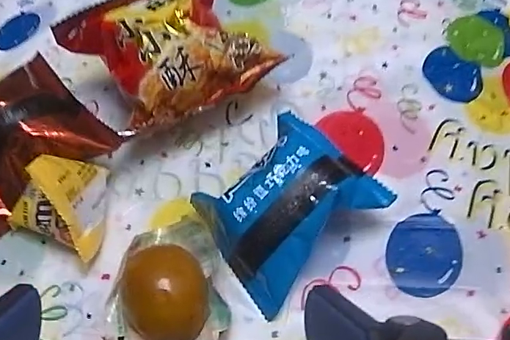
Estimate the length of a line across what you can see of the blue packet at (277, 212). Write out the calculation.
Actual size ~ 7.0 cm
Edges: (227, 261), (341, 152)
Apparent size = sqrt((341 - 227)**2 + (261 - 152)**2) = 158 px
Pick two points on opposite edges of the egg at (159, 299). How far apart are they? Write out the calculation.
Actual size ~ 3.7 cm
Edges: (120, 299), (208, 299)
Apparent size = 208 - 120 = 88 px
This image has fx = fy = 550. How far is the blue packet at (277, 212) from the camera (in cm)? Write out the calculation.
Depth = focal length * actual size / apparent size = 550 * 7.0 / 158 = 24.4 cm
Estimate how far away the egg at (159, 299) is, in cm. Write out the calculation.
Depth = focal length * actual size / apparent size = 550 * 3.7 / 88 = 23.1 cm
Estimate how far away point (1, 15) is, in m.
0.422
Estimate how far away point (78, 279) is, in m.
0.261
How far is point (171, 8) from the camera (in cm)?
27.8
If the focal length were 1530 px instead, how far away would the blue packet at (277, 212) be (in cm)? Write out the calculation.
Depth = focal length * actual size / apparent size = 1530 * 7.0 / 158 = 67.8 cm
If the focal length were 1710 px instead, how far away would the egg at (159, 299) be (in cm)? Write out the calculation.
Depth = focal length * actual size / apparent size = 1710 * 3.7 / 88 = 71.9 cm
